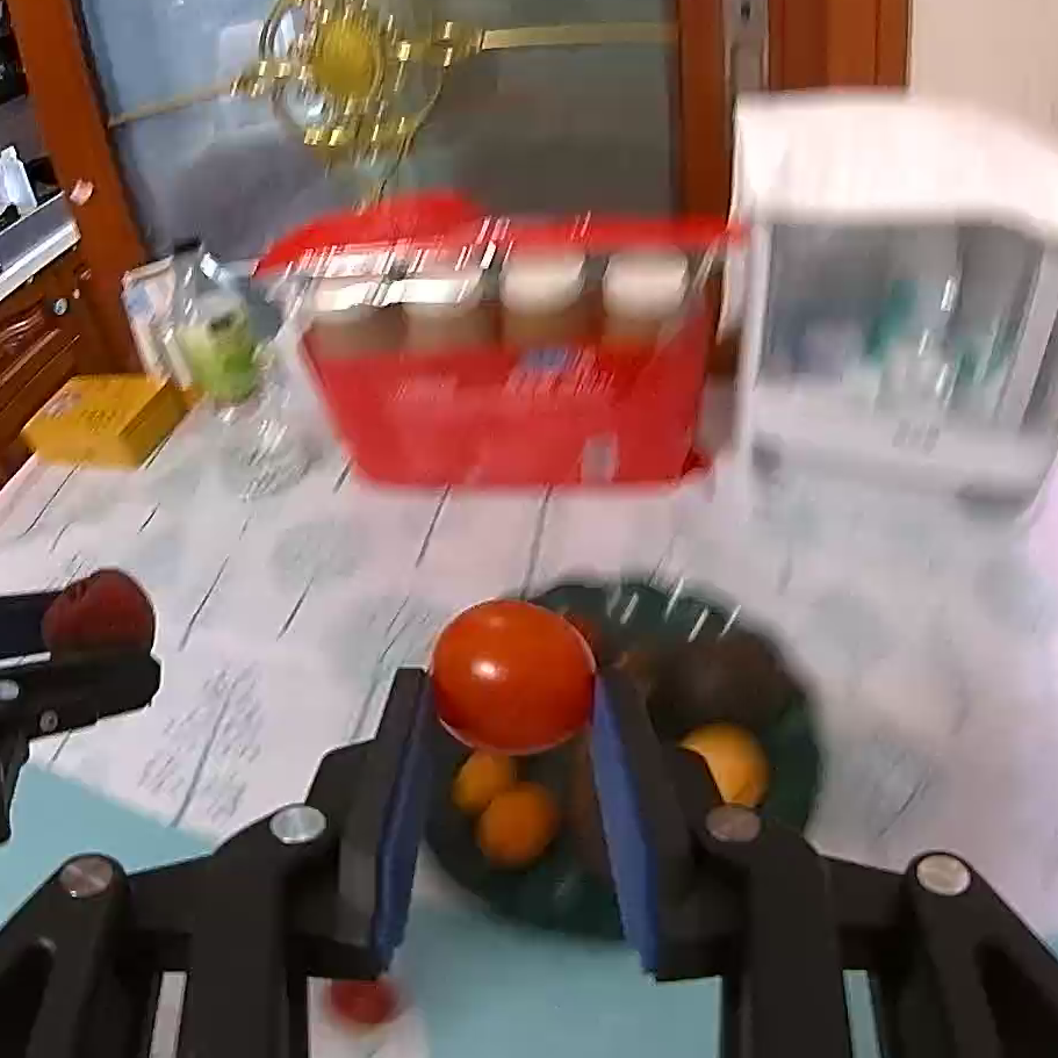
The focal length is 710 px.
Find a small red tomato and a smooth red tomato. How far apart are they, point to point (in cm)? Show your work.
Small red tomato: pixel (364, 1006), depth ≈ 27.5 cm
Smooth red tomato: pixel (511, 670), depth ≈ 11.5 cm
Offset in the image plane ≈ 22.7 cm
Depth offset = 27.5 - 11.5 = 16.0 cm
Total distance = √(offset in the image plane² + depth offset²) = √(22.7² + 16.0²) = 27.8 cm
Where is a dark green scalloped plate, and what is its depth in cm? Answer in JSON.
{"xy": [556, 891], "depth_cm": 32.8}
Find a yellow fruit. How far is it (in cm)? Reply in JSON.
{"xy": [731, 755], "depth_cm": 33.2}
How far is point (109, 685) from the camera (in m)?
0.148
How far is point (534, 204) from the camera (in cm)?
62.4
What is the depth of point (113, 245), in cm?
69.9
